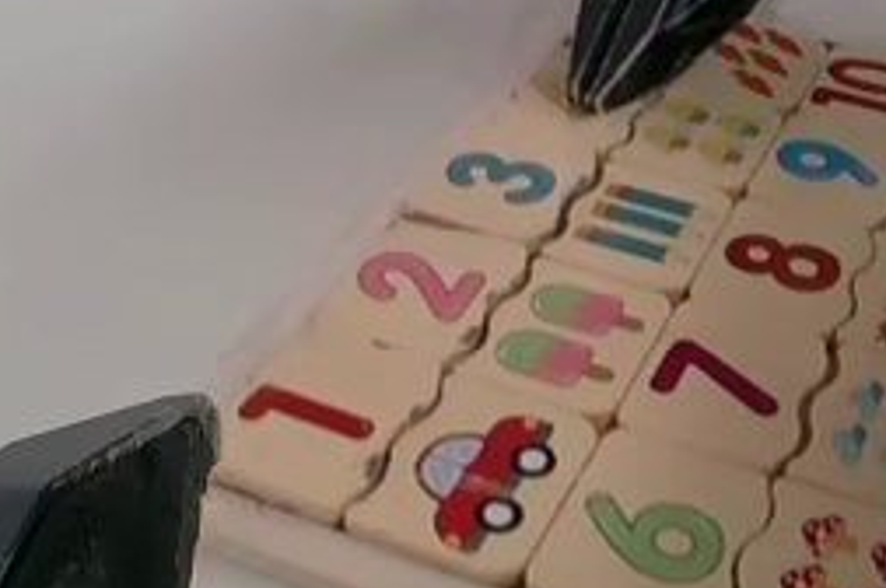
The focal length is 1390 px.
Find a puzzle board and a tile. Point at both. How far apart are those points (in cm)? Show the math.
Puzzle board: pixel (667, 414), depth ≈ 22.4 cm
Tile: pixel (660, 519), depth ≈ 20.6 cm
Gap in the image plane ≈ 1.4 cm
Depth gap = 22.4 − 20.6 = 1.8 cm
Total distance = √(gap in the image plane² + depth gap²) = √(1.4² + 1.8²) = 2.3 cm
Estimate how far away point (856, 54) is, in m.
0.326
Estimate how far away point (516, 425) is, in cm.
22.0
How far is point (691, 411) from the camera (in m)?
0.226
